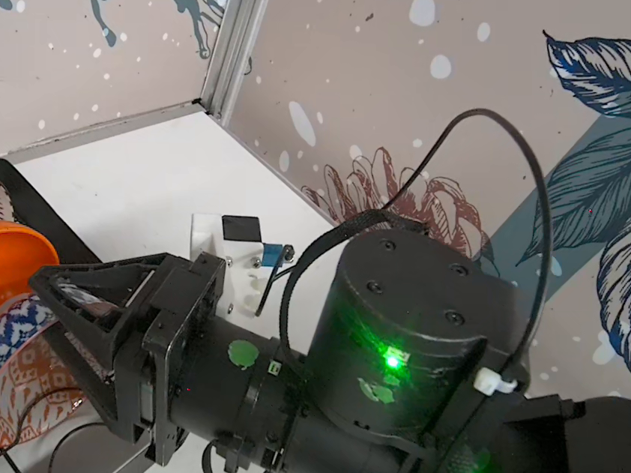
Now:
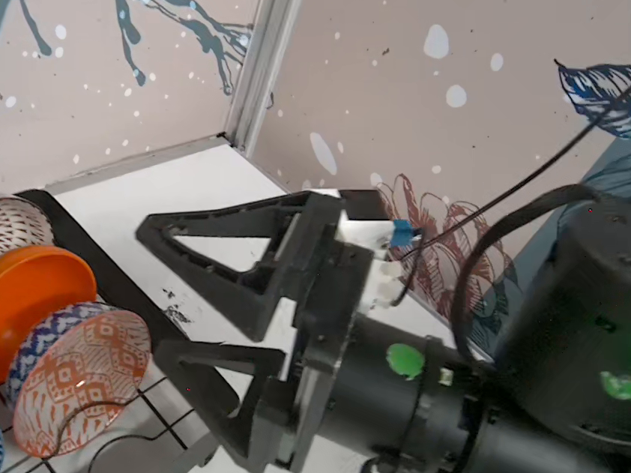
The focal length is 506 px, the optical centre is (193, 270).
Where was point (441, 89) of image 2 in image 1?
[426, 59]
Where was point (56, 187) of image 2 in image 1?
[19, 154]
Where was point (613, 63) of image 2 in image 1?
[602, 36]
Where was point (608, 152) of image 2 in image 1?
[591, 130]
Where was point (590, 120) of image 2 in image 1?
[576, 96]
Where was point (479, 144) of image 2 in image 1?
[462, 118]
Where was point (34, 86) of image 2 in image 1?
out of view
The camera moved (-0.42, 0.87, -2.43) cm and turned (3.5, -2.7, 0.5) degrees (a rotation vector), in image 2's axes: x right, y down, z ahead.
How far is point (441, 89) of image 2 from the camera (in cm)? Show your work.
Same point in image 1: (426, 59)
Lens distortion: small, but non-square pixels can throw off triangulation
Depth ≈ 58.9 cm
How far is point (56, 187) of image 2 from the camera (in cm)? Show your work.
Same point in image 1: (19, 154)
Lens distortion: small, but non-square pixels can throw off triangulation
Depth ≈ 64.4 cm
